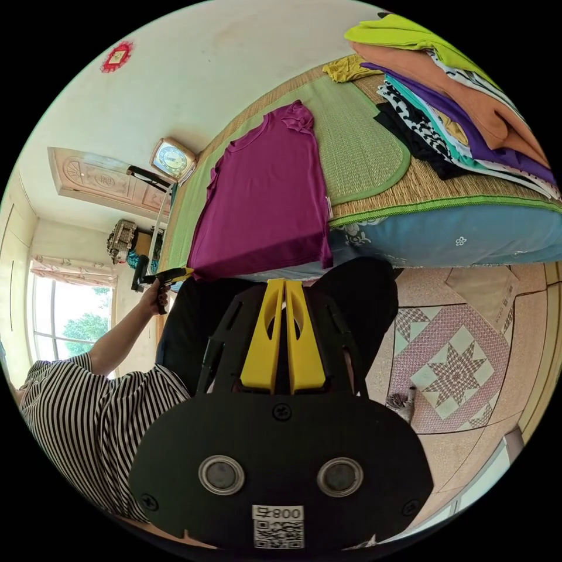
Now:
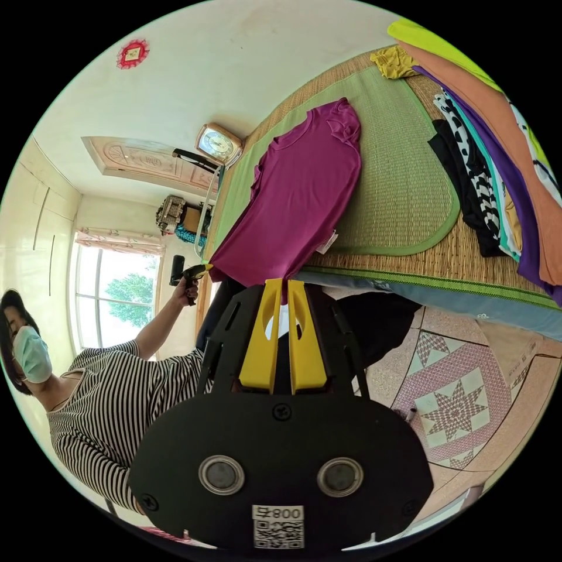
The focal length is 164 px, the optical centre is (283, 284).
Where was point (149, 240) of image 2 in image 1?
[101, 270]
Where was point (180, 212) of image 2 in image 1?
[131, 237]
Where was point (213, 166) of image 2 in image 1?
[165, 184]
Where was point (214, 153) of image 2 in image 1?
[168, 169]
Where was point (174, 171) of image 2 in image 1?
[127, 192]
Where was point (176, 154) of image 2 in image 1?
[130, 172]
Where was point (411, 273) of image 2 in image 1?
[385, 207]
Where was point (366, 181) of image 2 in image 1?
[323, 154]
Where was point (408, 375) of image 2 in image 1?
[396, 355]
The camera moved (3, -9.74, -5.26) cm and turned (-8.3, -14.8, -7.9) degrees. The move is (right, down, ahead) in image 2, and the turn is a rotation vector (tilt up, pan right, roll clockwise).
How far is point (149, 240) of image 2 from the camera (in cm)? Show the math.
Same point in image 1: (101, 270)
Lens distortion: too large to triangulate
Depth by eye ≈ 243.3 cm
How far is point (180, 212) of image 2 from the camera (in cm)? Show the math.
Same point in image 1: (131, 237)
Lens distortion: too large to triangulate
Depth by eye ≈ 213.4 cm
